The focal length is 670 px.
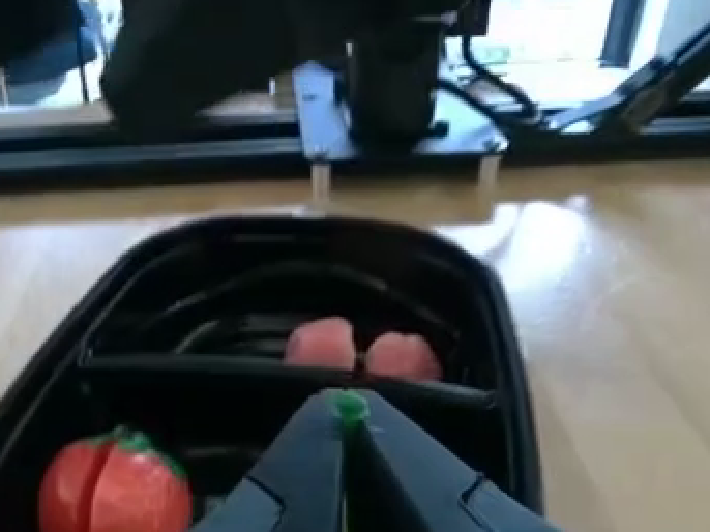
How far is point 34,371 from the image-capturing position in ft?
0.661

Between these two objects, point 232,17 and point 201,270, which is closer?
point 232,17

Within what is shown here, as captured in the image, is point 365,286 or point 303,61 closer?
point 303,61

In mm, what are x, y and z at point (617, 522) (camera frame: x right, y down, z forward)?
(84, 83, 221)

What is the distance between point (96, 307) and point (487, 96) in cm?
32.7

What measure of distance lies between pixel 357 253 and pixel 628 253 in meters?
0.160

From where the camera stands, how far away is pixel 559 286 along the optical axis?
13.26 inches

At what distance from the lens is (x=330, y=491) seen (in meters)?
0.069

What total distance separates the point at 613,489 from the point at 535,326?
9.2 cm

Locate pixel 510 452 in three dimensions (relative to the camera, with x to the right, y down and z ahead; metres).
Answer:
(0.042, 0.051, 0.185)

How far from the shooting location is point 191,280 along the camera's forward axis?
0.920ft

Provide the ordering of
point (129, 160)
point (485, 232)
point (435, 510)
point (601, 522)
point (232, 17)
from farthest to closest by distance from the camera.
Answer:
point (129, 160) → point (485, 232) → point (601, 522) → point (232, 17) → point (435, 510)

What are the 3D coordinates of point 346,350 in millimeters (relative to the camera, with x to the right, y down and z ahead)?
(-4, 32, 248)

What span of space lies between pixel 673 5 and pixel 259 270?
10.361ft

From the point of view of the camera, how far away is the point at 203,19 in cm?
9.1

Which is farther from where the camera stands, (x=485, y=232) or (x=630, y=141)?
(x=630, y=141)

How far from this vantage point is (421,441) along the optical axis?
0.083m

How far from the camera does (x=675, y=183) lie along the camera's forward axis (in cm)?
43.3

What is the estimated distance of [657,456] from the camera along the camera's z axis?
9.69 inches

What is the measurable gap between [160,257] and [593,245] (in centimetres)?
22.8

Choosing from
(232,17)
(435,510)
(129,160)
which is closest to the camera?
(435,510)

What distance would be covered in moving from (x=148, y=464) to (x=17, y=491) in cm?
3.9

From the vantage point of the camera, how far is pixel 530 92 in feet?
1.651
